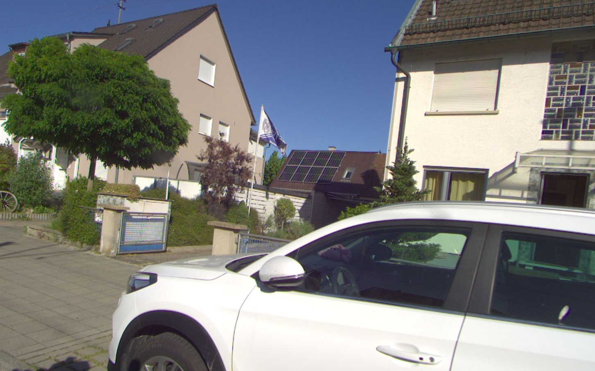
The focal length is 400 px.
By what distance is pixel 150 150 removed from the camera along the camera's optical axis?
9.83m

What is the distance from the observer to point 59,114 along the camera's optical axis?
825 centimetres

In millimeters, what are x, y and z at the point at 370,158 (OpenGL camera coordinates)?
(5097, 1824, -29447)

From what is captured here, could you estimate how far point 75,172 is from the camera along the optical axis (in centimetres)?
1763

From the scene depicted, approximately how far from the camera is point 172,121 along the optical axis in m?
9.52

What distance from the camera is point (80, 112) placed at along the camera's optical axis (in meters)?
9.89

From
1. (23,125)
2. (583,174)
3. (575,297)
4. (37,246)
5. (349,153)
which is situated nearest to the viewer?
(575,297)

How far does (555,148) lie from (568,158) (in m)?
1.05

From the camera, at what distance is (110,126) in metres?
8.58

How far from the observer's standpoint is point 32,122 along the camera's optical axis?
8.64 metres

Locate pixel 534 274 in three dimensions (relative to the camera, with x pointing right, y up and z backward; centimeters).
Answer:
(101, -37, -181)

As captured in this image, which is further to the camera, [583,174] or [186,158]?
[186,158]

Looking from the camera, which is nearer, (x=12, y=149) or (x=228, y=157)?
(x=228, y=157)

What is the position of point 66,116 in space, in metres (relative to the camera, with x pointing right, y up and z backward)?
(-4.85, 1.40, -8.20)

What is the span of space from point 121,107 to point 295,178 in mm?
21541

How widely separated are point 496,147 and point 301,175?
65.2 feet

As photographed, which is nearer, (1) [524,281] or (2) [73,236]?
(1) [524,281]

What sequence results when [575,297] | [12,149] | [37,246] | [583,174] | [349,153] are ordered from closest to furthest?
[575,297]
[37,246]
[583,174]
[12,149]
[349,153]

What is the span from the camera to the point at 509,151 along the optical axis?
10479 mm

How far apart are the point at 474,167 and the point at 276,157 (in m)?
28.1

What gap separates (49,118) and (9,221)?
5906 millimetres

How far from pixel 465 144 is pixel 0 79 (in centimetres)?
2495

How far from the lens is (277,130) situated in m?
14.3
